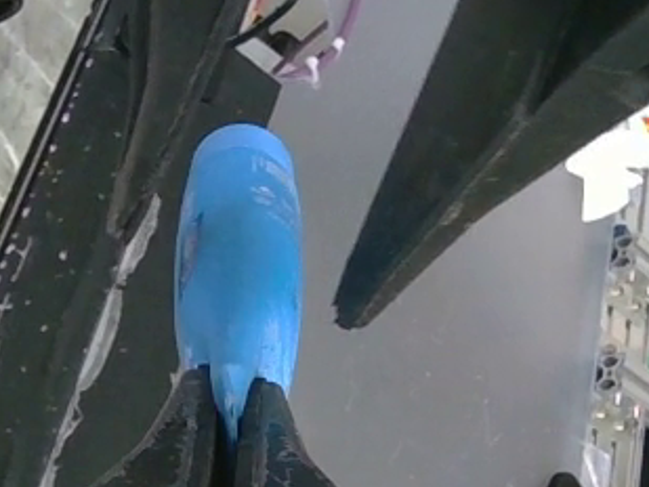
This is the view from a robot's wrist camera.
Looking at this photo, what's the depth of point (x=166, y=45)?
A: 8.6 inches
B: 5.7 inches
B: 5.7 inches

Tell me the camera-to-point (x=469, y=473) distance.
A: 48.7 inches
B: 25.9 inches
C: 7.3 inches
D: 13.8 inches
B: 25.9 inches

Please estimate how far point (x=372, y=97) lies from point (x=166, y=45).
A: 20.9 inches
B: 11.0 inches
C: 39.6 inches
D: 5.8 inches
A: 20.9 inches

